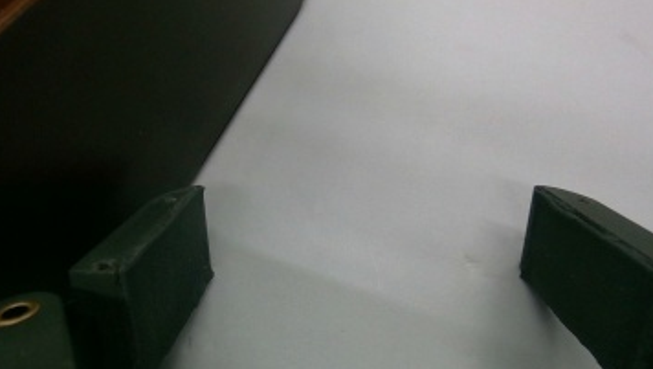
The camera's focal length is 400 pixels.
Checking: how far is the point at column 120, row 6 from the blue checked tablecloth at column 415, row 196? no blue checked tablecloth in this image
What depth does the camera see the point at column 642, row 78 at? 17.0 centimetres
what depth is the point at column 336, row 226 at 14.7 centimetres
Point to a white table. column 496, row 74
